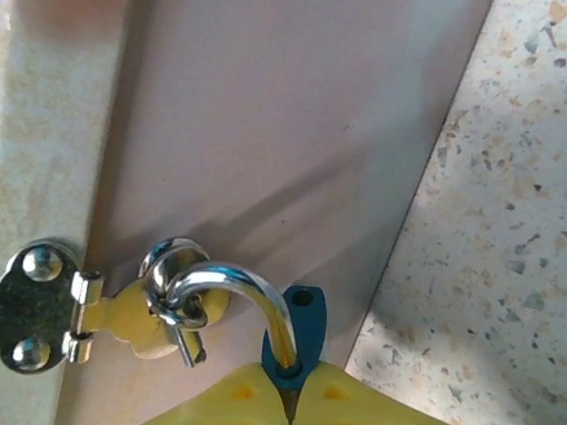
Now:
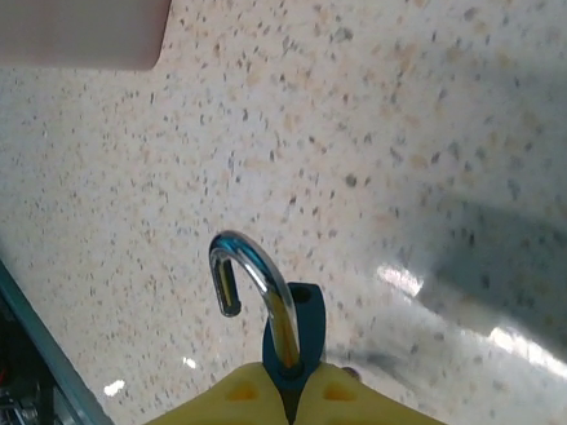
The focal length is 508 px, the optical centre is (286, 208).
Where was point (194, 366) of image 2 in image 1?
out of view
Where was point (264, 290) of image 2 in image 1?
moved
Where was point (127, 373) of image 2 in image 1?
out of view
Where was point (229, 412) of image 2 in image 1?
on the gripper
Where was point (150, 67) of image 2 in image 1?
out of view
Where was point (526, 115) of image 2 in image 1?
out of view
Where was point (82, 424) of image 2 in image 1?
out of view
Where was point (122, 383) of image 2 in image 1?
out of view
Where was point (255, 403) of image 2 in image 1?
on the gripper
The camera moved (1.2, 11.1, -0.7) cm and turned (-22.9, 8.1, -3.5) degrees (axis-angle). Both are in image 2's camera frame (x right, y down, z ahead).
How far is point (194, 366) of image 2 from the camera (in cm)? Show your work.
Same point in image 1: out of view, so can't triangulate
Depth by eye ≈ 20.6 cm
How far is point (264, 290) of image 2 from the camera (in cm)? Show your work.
Same point in image 1: it moved, so can't triangulate
Depth by eye ≈ 8.5 cm
